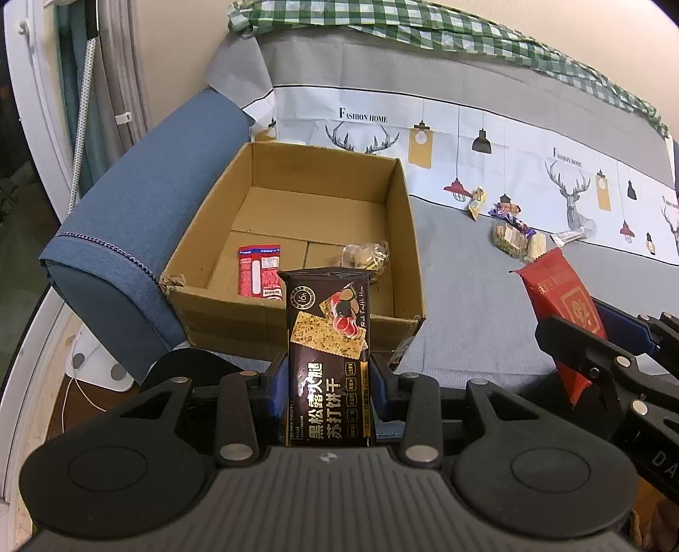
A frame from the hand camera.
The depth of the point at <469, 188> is 28 inches.
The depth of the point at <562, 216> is 26 inches.
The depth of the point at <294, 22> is 22 inches.
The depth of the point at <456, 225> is 24 inches.
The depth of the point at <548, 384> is 15 inches.
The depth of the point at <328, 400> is 5 inches.
